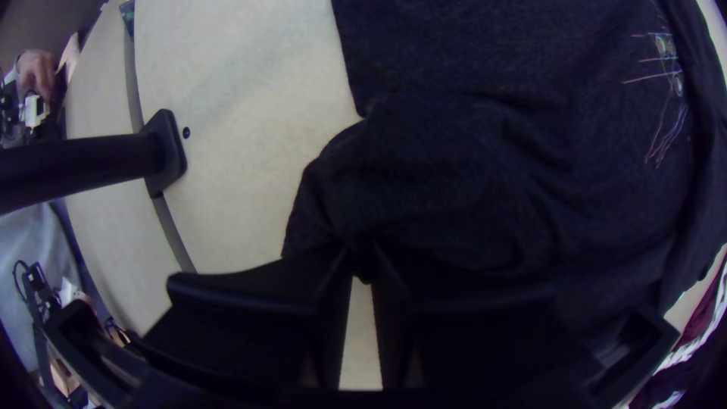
What's the range from the camera to the surface at 158,92 in mm? Format: JSON
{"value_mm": 117}

Which of the surface at 219,26 and the surface at 160,223 is at the front, depth-wise? Format: JSON
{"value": "surface at 219,26"}

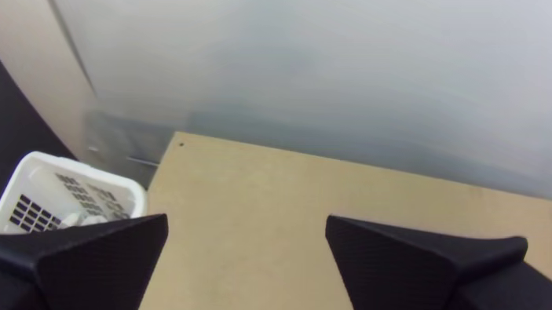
What's the range from the camera to the surface at 353,199 in mm? Format: JSON
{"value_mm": 419}

Which of the surface at 297,189 and the surface at 284,86 is at the front, depth-wise? Format: JSON
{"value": "surface at 297,189"}

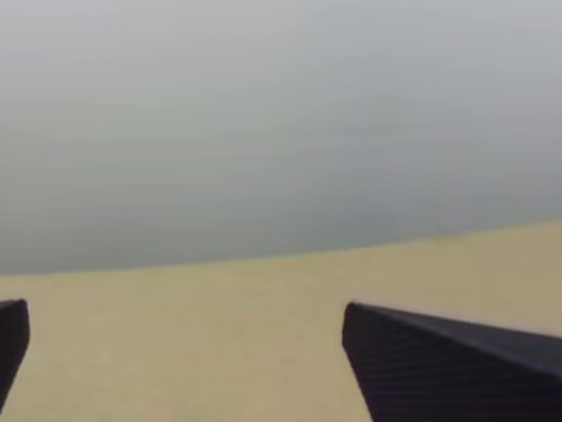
What's the range from the camera to the surface at 47,259 in mm? Format: JSON
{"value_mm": 661}

Which of the surface at 35,148 and the surface at 277,374 is at the front, depth-wise? Format: JSON
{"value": "surface at 277,374"}

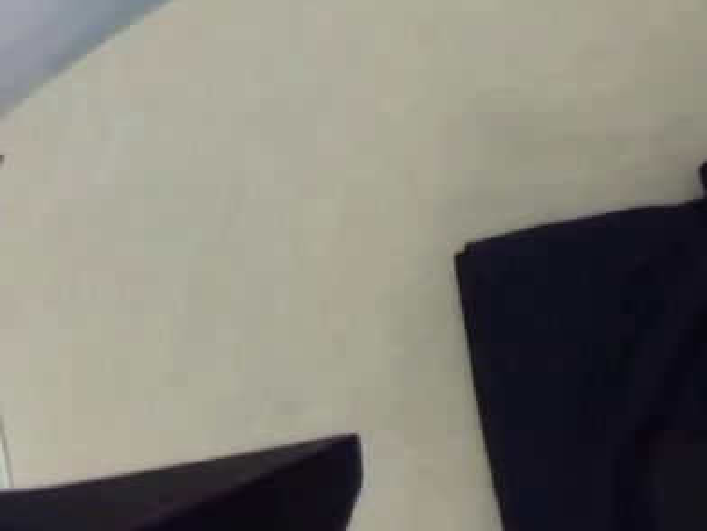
What's the range from the camera to the surface at 257,76 in mm? Format: JSON
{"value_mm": 237}

Which of the surface at 404,219 and the surface at 85,26 is at the front, depth-wise? Format: JSON
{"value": "surface at 404,219"}

